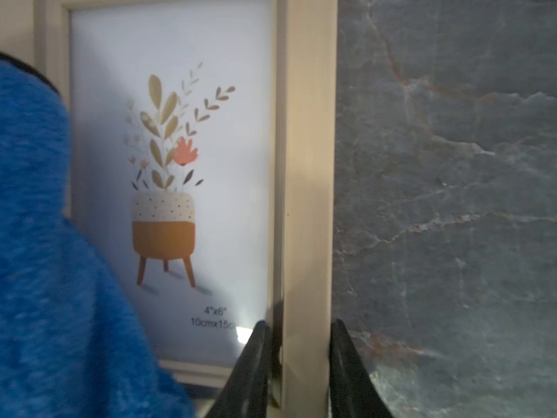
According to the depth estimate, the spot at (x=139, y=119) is 11.4 cm from the camera.
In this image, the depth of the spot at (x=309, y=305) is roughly 8.2 cm.
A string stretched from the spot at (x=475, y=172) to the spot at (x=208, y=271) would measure 12.1 cm.
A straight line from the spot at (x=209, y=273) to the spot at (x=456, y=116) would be 12.4 cm long.
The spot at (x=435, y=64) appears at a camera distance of 9.0 cm.
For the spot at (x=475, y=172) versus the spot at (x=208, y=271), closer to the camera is the spot at (x=475, y=172).
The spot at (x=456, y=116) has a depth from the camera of 8.9 cm.
